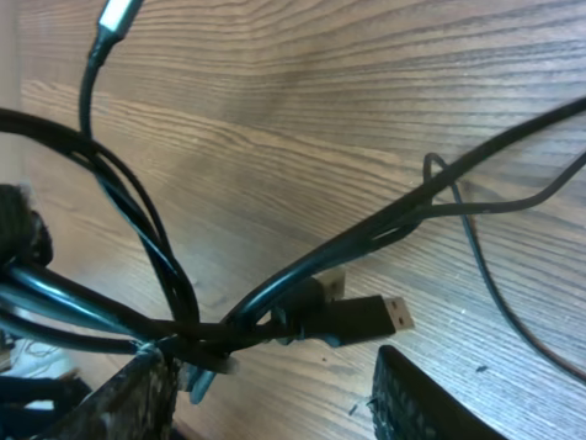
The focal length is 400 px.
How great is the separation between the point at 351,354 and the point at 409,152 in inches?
6.21

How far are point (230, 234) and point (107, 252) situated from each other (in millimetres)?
240

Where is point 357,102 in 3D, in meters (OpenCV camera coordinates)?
(0.045, -0.081, 0.277)

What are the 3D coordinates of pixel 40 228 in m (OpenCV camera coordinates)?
(-0.055, 0.002, 0.084)

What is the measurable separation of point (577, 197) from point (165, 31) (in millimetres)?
373

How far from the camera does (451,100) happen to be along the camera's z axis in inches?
9.47

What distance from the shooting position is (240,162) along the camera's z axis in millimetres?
352

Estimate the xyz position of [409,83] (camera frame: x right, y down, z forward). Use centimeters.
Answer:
(7.3, -8.7, 25.4)

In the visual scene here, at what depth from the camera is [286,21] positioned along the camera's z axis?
0.996ft

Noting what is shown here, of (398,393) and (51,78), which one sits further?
(51,78)

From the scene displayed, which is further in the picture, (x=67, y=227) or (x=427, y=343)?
(x=67, y=227)

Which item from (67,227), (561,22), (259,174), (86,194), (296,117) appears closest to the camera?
(561,22)

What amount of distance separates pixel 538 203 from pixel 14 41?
0.74m

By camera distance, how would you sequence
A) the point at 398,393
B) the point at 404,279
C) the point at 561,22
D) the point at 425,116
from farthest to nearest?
1. the point at 404,279
2. the point at 425,116
3. the point at 561,22
4. the point at 398,393

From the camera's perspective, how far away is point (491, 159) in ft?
0.76

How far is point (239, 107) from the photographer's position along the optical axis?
0.34 metres

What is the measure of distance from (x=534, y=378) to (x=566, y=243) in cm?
8.2

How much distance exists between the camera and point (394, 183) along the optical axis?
270 mm

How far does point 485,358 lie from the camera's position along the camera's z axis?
249 millimetres

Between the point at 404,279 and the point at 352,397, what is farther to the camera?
the point at 352,397

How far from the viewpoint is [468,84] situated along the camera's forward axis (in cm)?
23.4

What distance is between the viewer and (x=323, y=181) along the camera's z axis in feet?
0.99

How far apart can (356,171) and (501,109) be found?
0.10 metres
